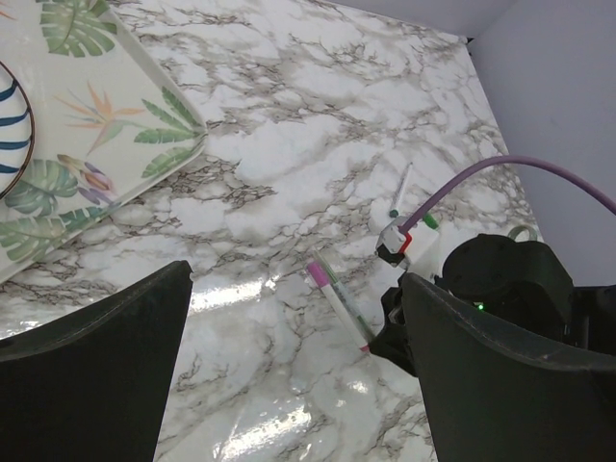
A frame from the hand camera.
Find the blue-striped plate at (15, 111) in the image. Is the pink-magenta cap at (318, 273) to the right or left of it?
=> right
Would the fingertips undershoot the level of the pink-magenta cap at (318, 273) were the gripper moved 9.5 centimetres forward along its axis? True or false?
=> true
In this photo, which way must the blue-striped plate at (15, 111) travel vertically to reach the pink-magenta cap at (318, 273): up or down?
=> down
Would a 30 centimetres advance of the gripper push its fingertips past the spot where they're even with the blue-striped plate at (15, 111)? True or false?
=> true
